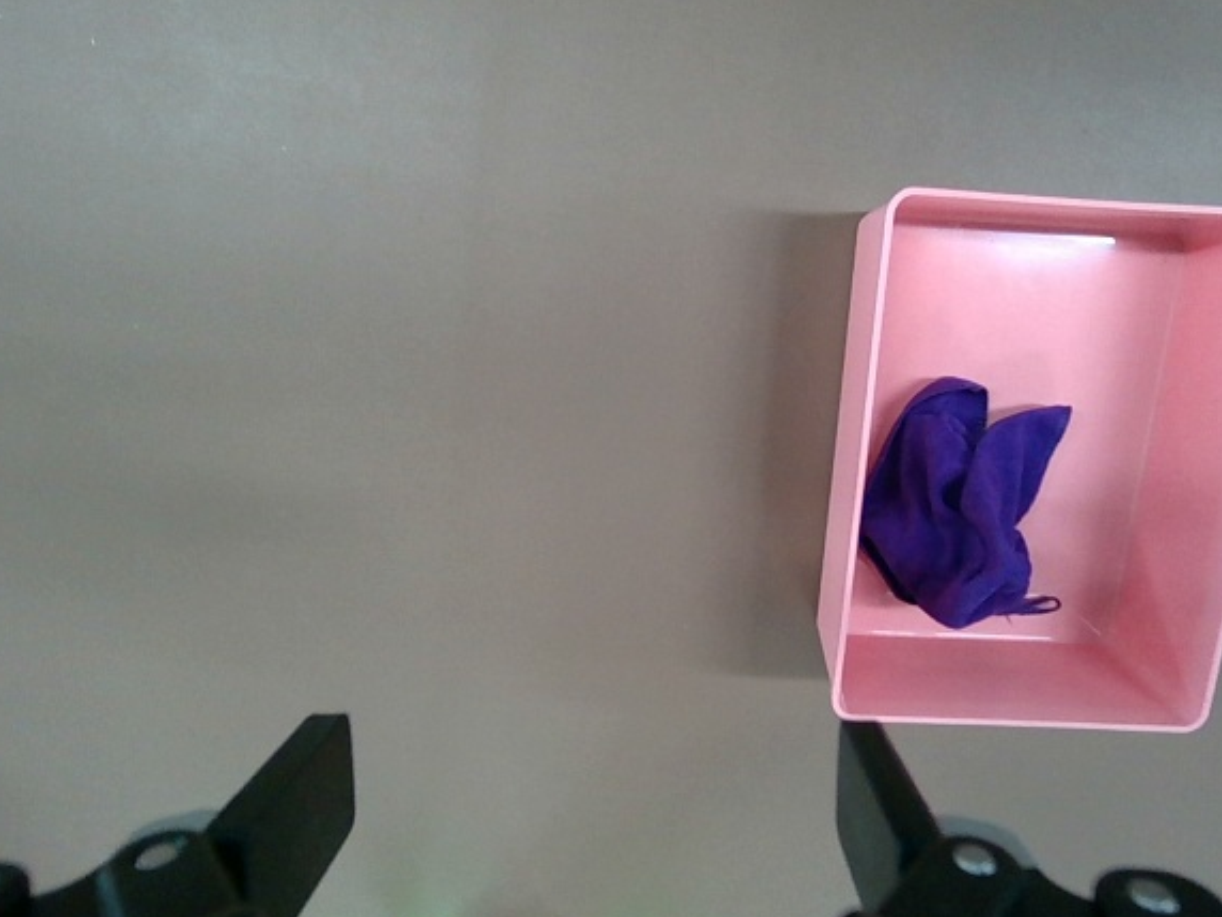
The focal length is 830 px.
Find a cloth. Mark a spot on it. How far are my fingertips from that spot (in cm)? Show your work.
Where the fingertips would meet: at (604, 738), depth ≈ 16.4 cm
Cloth: at (953, 501), depth ≈ 54.0 cm
Ahead = object depth - fingertip depth = 54.0 - 16.4 = 37.6 cm
Right of the fingertips ≈ 20.4 cm
Down from the fingertips ≈ -1.8 cm
Total distance = √(ahead² + right² + down²) = √(37.6² + 20.4² + (-1.8)²) = 42.8 cm
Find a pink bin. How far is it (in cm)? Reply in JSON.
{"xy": [847, 456], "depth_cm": 52.8}
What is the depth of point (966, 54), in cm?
51.9
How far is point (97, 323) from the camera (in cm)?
55.2
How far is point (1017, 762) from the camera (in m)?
0.64
